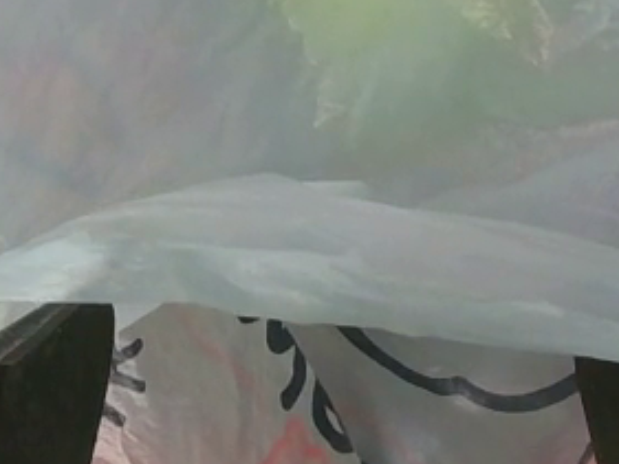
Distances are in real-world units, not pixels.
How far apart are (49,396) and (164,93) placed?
13.8 cm

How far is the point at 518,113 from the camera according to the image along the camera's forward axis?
22.5cm

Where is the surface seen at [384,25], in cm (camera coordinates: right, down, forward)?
(2.1, -5.7, 23.3)

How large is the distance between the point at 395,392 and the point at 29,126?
4.97 inches

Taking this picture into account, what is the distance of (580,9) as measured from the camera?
21.9 centimetres

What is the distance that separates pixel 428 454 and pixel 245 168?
8.9 centimetres

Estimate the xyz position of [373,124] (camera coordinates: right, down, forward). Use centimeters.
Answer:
(1.8, -2.9, 23.3)

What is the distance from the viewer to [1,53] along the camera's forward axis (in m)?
0.250

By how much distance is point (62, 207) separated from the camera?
243mm

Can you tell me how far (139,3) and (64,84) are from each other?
0.104 ft

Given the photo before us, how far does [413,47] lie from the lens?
0.231m

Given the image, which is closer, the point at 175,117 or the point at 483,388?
the point at 483,388

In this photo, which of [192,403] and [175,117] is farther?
[175,117]

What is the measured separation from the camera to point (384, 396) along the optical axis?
216mm

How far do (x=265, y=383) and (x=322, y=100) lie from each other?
0.078 meters

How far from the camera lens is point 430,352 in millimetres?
214

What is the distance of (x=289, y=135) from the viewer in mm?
237

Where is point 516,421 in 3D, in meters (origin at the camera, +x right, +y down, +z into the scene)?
(0.051, 0.046, 0.212)

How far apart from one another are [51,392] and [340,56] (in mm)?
142

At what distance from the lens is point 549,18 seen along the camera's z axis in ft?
0.730
